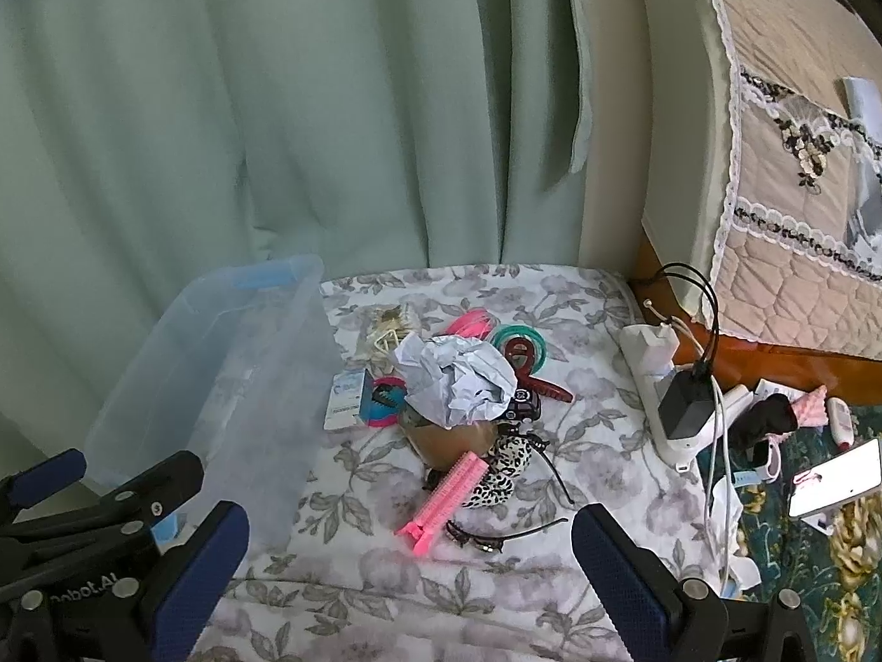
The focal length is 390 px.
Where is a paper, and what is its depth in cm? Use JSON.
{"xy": [457, 379], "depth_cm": 29.8}
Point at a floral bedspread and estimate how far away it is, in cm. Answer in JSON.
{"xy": [348, 648], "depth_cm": 24.7}
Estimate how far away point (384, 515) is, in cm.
37.4
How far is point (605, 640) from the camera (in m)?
0.248
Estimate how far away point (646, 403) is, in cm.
37.8
